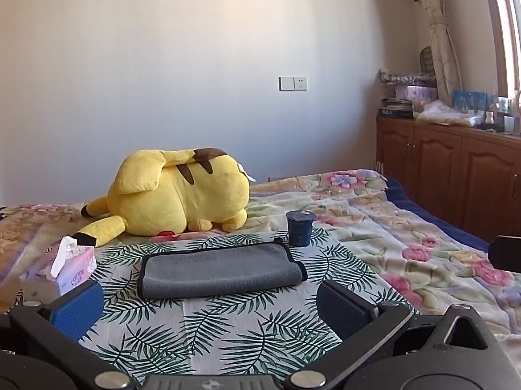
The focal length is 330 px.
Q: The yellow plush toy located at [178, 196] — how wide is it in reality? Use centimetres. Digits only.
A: 22.0
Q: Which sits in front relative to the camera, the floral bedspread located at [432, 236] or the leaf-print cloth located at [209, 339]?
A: leaf-print cloth
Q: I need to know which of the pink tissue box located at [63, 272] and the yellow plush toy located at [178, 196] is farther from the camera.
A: yellow plush toy
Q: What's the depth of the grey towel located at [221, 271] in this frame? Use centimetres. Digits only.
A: 59.3
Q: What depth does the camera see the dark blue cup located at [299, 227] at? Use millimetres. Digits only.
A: 684
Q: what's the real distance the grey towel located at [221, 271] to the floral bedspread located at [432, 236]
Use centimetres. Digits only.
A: 55.9
